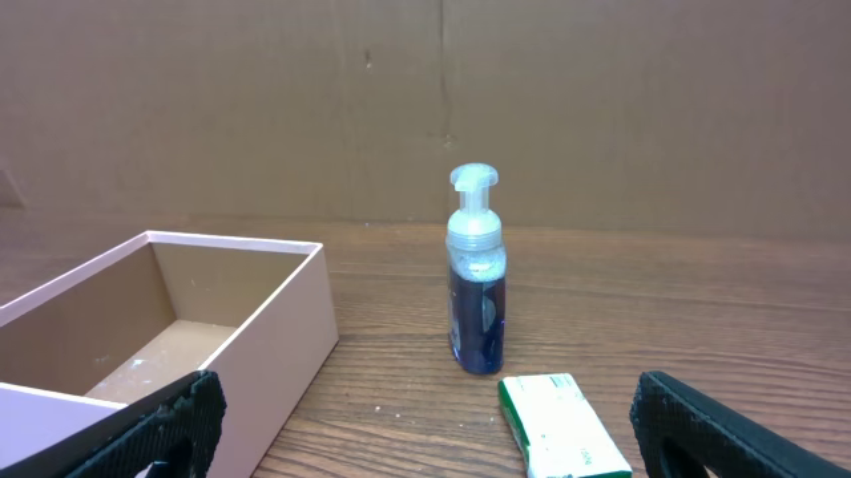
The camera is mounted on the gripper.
**How far are the tips of the gripper jaws from the green-and-white carton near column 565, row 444 (inches)? Leave out the unit.**
8

